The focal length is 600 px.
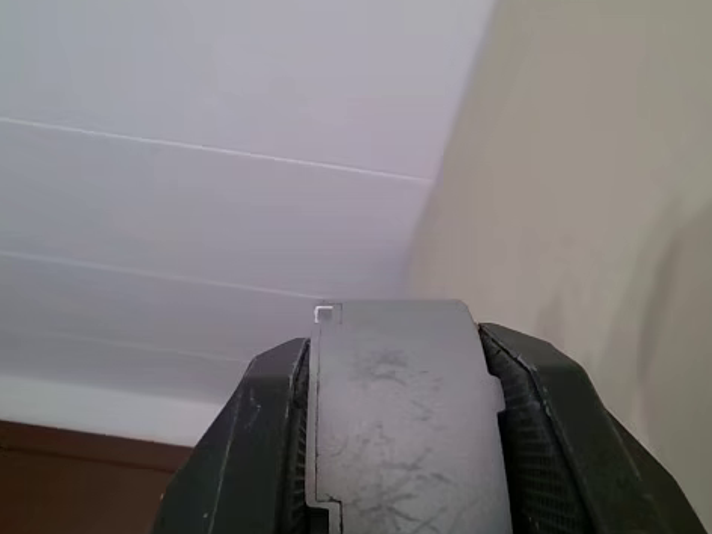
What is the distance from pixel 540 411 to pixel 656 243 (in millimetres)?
156

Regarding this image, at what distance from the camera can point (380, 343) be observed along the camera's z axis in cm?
8.6

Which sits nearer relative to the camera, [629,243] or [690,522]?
[690,522]

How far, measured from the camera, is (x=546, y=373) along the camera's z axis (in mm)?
73

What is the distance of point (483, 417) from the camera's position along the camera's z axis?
7.6 cm

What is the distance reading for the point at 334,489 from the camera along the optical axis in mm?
69

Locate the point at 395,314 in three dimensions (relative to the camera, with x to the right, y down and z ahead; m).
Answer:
(0.006, 0.007, 0.091)

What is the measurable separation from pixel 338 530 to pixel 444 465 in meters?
0.01

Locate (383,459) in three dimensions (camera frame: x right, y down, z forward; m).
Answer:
(0.003, 0.024, 0.072)

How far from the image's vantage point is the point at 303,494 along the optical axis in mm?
67

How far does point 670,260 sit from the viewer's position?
19.0 centimetres

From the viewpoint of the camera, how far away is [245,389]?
0.07 metres

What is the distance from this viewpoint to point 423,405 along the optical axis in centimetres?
7.7

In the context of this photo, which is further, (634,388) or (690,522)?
(634,388)

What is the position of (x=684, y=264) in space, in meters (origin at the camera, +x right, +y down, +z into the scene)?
(0.099, -0.001, 0.182)

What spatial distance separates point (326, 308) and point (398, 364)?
0.054ft

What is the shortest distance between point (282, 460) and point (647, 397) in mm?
163

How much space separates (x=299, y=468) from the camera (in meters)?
0.07
